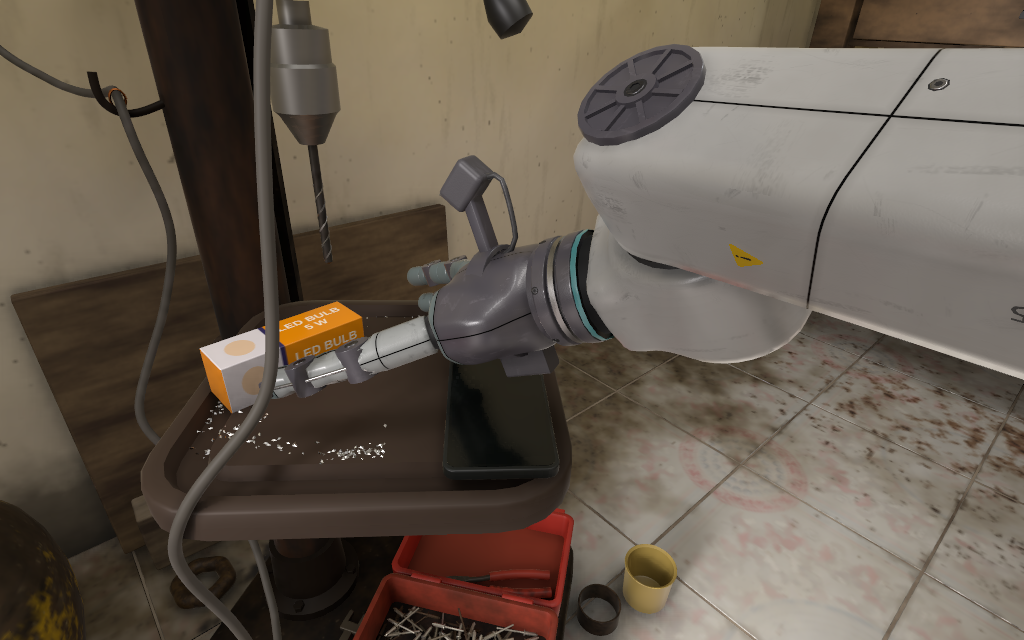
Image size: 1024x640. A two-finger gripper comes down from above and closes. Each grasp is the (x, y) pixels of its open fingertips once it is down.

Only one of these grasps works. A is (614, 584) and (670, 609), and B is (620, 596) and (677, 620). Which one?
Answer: A

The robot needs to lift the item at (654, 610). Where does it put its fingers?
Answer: [[613, 585], [674, 609]]

